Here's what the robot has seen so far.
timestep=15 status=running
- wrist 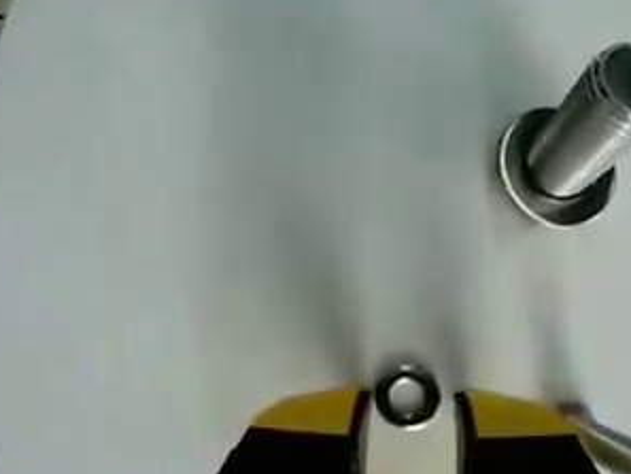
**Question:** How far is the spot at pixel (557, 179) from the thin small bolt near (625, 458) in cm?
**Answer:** 7.3

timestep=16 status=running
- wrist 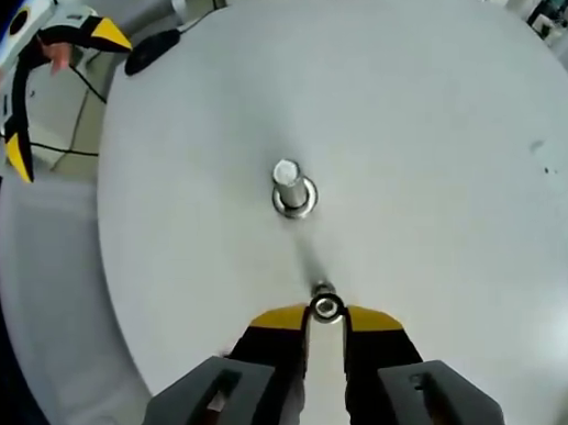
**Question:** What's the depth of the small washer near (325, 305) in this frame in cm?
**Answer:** 12.7

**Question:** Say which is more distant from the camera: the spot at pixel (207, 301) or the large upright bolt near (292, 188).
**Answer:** spot at pixel (207, 301)

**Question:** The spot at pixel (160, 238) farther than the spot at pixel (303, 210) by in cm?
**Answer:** 3.2

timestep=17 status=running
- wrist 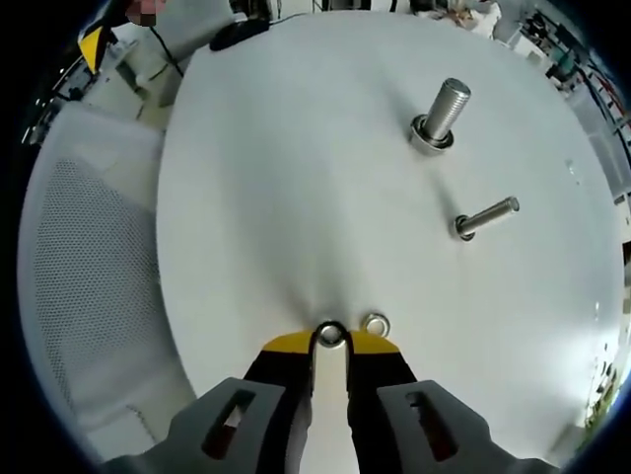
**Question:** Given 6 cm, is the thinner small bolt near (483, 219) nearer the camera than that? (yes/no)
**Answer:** No

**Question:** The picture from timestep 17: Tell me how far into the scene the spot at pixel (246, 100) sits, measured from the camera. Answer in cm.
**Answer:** 16.7

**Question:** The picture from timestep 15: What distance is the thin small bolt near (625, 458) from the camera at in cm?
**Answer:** 7.3

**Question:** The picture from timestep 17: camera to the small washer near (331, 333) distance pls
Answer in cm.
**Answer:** 12.3

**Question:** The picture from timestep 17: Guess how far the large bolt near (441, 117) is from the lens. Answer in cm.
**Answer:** 10.7

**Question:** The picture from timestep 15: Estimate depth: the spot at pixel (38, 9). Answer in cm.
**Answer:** 18.9

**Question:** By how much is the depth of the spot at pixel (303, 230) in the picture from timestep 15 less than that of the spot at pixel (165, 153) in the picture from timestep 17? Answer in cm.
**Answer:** 2.1

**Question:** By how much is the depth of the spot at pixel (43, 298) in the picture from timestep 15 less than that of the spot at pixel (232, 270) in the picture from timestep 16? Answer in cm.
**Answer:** 4.0

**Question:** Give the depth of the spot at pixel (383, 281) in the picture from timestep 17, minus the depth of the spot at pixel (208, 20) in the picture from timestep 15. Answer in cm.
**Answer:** -3.4

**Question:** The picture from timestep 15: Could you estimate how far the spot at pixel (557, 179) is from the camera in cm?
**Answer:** 10.4

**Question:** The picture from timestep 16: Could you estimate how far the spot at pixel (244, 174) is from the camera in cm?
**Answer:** 21.2

